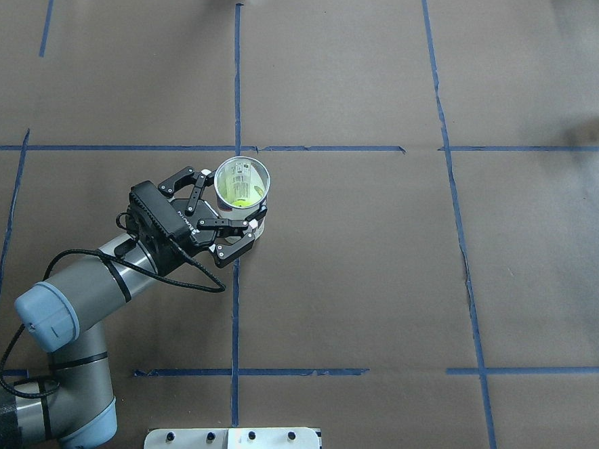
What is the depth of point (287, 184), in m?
0.875
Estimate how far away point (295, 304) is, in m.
0.795
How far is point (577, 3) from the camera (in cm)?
102.5
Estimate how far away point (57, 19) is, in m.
0.989
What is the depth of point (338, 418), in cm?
73.5
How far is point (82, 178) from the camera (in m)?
0.869
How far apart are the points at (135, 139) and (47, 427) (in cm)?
51.2
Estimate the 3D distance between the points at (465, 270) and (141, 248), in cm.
56.4
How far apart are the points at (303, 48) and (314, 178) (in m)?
0.296
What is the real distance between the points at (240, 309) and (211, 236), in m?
0.220
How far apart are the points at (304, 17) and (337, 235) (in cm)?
49.0
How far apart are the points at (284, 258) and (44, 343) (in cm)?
42.1
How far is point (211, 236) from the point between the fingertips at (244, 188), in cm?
9.8
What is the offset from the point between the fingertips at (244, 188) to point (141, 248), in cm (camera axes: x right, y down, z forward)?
-12.4, 7.6, -10.4
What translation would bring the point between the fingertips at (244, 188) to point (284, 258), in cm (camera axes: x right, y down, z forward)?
6.7, 11.6, 14.3
